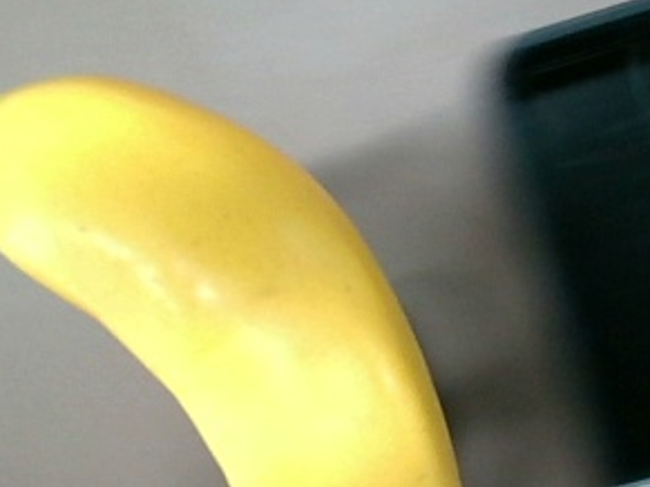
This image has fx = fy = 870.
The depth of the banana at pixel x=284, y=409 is 127 mm.
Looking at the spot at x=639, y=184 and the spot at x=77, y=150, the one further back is the spot at x=639, y=184.
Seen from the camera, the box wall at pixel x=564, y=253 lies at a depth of 342 mm.
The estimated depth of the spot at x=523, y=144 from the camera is 337 mm.
